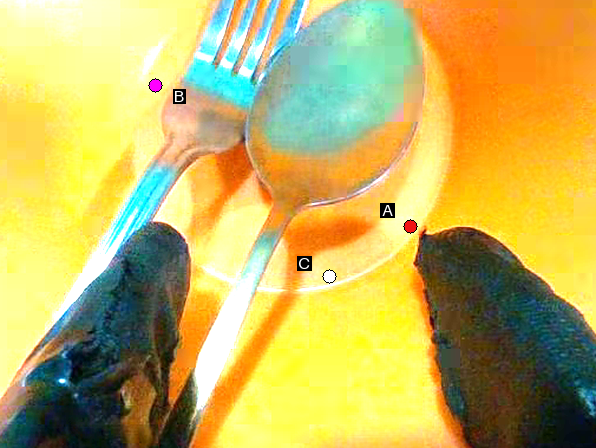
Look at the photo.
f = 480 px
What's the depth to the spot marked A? 12.2 cm
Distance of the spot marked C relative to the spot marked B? 7.1 cm
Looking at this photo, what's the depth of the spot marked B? 13.1 cm
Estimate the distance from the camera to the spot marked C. 12.2 cm
